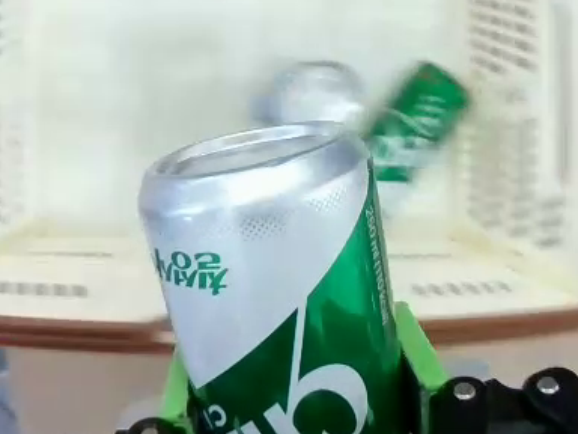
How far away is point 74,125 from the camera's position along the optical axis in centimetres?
40.0

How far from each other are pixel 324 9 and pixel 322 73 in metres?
0.15

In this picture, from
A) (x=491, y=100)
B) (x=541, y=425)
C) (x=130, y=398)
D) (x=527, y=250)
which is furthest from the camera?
(x=130, y=398)

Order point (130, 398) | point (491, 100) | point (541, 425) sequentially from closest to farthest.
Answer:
point (541, 425) < point (491, 100) < point (130, 398)

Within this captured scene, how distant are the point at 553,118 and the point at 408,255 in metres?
0.15

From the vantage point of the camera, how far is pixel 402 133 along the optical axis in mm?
387

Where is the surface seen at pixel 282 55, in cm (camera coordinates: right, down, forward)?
(-0.5, -12.6, 41.3)

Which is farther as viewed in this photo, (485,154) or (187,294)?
(485,154)

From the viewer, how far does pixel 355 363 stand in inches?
4.20

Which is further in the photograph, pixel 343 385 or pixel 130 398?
pixel 130 398

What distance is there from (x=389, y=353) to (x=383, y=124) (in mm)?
300

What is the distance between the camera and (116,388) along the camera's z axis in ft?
1.44

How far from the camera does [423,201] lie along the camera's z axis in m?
0.44

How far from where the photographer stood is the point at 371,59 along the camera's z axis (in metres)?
0.42

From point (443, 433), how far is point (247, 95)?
0.35 meters

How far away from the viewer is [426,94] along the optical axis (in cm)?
38.7

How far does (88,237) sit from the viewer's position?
1.357ft

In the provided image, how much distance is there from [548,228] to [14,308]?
0.30 metres

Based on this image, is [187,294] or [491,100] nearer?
[187,294]

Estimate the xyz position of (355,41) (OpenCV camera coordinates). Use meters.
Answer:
(0.054, -0.140, 0.419)

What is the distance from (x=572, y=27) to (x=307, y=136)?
0.800 feet

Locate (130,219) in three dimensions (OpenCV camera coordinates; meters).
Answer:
(-0.125, 0.003, 0.416)

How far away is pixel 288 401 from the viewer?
10.6cm
